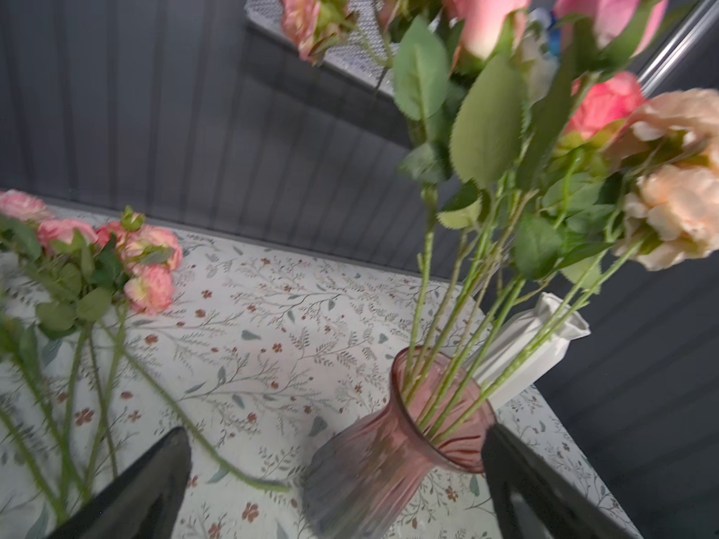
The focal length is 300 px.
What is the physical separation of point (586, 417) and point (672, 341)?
217mm

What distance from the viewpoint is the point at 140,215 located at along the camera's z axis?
0.44 m

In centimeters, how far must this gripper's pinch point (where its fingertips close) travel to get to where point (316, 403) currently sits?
36.5

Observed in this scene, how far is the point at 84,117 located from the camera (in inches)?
16.95

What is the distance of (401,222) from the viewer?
757 mm

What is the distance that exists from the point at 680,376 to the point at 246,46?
2.959 feet

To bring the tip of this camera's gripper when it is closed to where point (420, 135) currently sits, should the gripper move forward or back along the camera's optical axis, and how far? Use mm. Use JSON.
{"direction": "forward", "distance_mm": 132}

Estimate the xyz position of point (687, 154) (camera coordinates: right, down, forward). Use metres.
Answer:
(0.240, -0.079, 0.243)

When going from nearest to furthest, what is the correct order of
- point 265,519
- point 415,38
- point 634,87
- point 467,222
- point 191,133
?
1. point 415,38
2. point 467,222
3. point 634,87
4. point 265,519
5. point 191,133

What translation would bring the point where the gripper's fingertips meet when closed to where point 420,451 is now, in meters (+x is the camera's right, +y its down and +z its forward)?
(0.050, 0.069, 0.123)

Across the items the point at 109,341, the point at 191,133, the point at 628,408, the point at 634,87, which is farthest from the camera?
the point at 628,408

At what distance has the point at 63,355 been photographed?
317 millimetres

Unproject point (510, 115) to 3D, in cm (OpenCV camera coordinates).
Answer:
(9.1, -8.8, 19.3)

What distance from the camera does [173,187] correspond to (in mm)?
536

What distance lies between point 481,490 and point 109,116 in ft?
2.55

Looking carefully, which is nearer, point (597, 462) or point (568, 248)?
point (568, 248)

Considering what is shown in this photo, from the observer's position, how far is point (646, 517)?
0.59m

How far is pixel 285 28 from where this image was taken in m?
0.25

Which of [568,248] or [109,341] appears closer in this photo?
[568,248]

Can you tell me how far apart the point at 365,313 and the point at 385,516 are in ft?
1.22

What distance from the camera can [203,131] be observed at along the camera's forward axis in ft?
1.63

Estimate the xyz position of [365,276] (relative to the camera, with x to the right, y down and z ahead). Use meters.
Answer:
(0.010, 0.016, 0.723)

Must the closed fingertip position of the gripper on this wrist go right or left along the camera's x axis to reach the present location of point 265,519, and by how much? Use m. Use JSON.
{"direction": "left", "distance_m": 0.092}

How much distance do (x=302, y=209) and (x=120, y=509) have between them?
61.9cm

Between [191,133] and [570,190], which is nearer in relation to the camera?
[570,190]

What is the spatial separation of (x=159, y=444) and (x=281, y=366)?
1.264ft

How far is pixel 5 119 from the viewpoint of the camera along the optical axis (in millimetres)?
401
